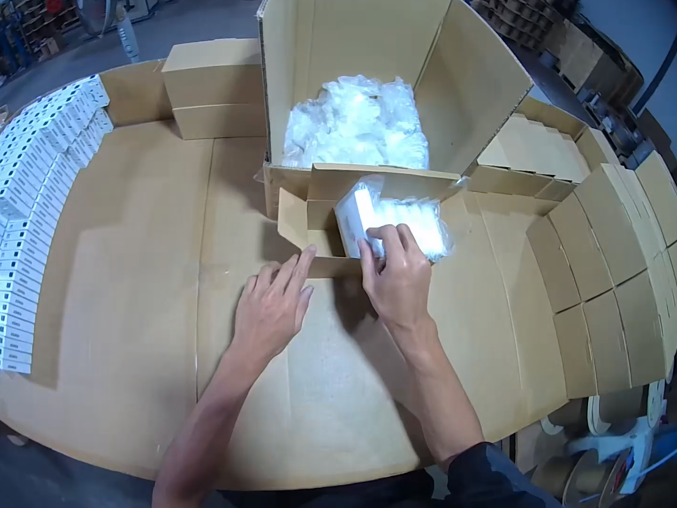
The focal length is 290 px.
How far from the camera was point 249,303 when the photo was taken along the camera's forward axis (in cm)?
36.3

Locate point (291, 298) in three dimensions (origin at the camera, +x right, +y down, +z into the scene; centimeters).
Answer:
(-5.9, 5.6, 36.1)

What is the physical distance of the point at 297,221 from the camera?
397mm

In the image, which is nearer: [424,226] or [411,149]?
[424,226]

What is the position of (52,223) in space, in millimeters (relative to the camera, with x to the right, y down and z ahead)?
(-609, -65, 397)

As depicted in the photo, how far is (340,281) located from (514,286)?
1.294ft

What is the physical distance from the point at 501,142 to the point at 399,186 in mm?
356

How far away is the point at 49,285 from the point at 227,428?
0.466 m

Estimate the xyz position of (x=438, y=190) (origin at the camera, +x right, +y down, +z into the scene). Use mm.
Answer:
(158, -98, 429)

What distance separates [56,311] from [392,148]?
762mm

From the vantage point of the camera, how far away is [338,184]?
0.461 meters

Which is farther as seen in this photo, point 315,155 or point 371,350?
point 315,155

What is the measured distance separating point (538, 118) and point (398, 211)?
2.140ft

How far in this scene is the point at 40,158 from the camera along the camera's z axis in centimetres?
33.3

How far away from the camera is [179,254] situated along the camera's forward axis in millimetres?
450

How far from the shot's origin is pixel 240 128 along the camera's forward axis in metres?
0.545

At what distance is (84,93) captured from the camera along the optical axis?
38.0cm

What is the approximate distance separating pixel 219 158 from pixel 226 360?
41.0 centimetres

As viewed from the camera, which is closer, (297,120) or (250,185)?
(250,185)

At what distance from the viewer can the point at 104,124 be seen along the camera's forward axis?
1.644ft

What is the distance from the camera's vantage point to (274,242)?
1.633ft
